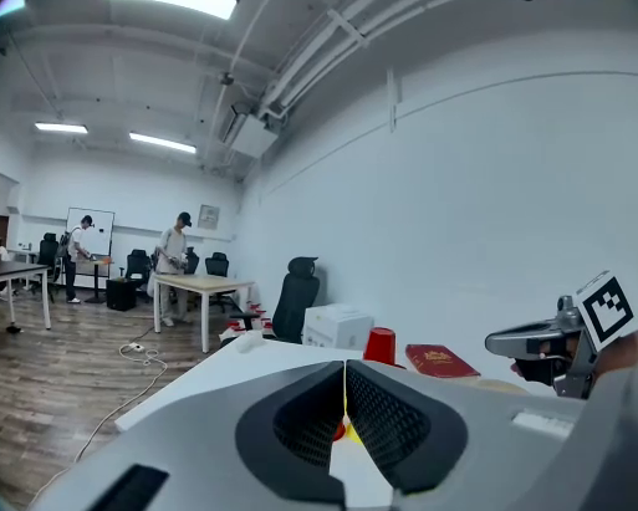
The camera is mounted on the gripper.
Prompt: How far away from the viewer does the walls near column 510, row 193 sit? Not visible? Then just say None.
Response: 0.55 m

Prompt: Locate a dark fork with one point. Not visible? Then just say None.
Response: None

